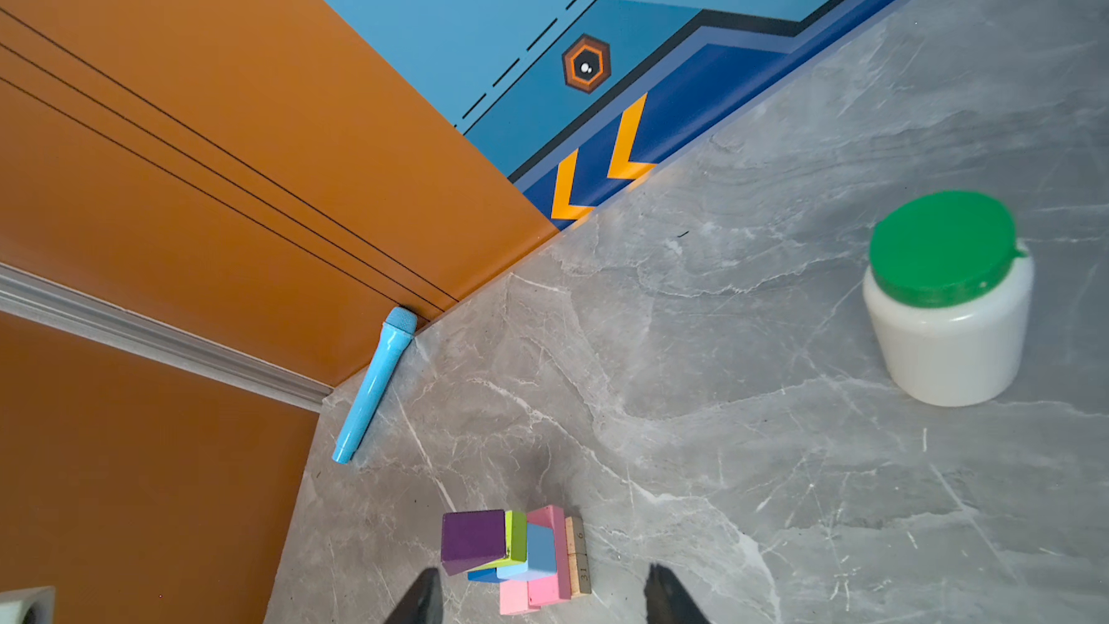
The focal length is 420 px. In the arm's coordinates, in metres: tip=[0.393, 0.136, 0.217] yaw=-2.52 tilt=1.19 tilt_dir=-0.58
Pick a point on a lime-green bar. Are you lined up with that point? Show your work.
Lime-green bar: pixel (515, 538)
Where the gripper would land if lowered vertically: (797, 618)
Error right in the picture ≈ -0.139 m
Error up in the picture ≈ 0.045 m
Picture right, in the arm's axes = (cos(yaw), sin(yaw)) = (cos(-2.52), sin(-2.52)) = (-0.813, -0.582)
Picture up, in the arm's axes = (-sin(yaw), cos(yaw)) = (0.582, -0.813)
Move = error right × picture right + error up × picture up = -0.139 × (-0.813, -0.582) + 0.045 × (0.582, -0.813) = (0.139, 0.044) m
Target = tip + move = (0.393, 0.136) + (0.139, 0.044) = (0.532, 0.180) m
Distance to move = √(0.139² + 0.044²) = 0.146 m
Lined up (within 0.02 m)? 0.146 ≥ 0.02, so no
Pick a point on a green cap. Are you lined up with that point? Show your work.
Green cap: pixel (948, 297)
Where the gripper would land if lowered vertically: (797, 618)
Error right in the picture ≈ 0.103 m
Error up in the picture ≈ 0.086 m
Picture right, in the arm's axes = (cos(yaw), sin(yaw)) = (cos(-2.52), sin(-2.52)) = (-0.813, -0.582)
Picture up, in the arm's axes = (-sin(yaw), cos(yaw)) = (0.582, -0.813)
Move = error right × picture right + error up × picture up = 0.103 × (-0.813, -0.582) + 0.086 × (0.582, -0.813) = (-0.034, -0.130) m
Target = tip + move = (0.393, 0.136) + (-0.034, -0.130) = (0.359, 0.006) m
Distance to move = √((-0.034)² + (-0.130)²) = 0.134 m
Lined up (within 0.02 m)? 0.134 ≥ 0.02, so no
